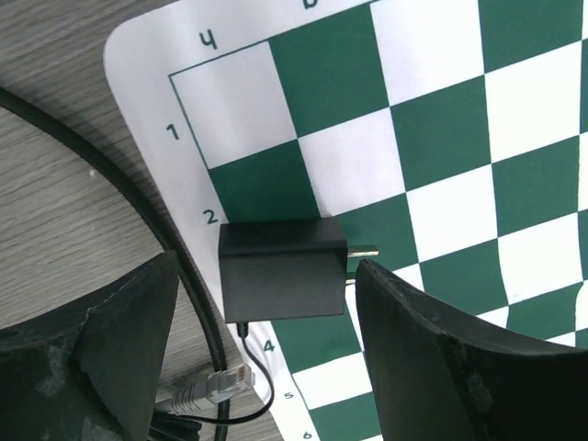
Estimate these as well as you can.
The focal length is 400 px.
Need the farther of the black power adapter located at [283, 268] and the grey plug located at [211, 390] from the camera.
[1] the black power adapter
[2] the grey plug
[2] the grey plug
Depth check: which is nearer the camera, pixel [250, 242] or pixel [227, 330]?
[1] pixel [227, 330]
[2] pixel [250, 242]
[2] pixel [250, 242]
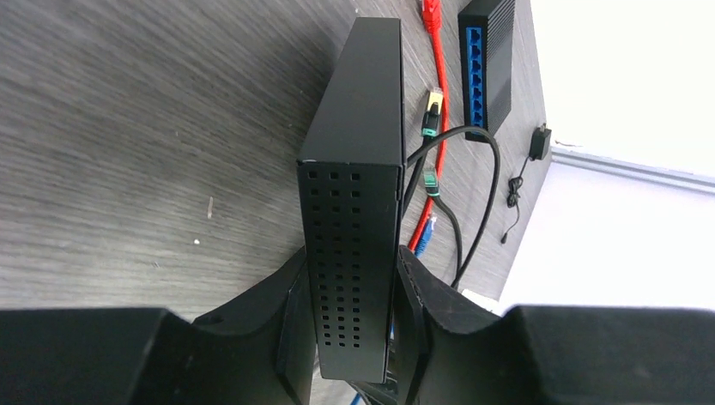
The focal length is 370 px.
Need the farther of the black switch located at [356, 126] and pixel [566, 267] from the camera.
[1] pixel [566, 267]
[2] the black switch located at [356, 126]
[1] pixel [566, 267]
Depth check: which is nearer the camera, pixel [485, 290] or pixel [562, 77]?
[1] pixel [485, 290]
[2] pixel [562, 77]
[2] pixel [562, 77]
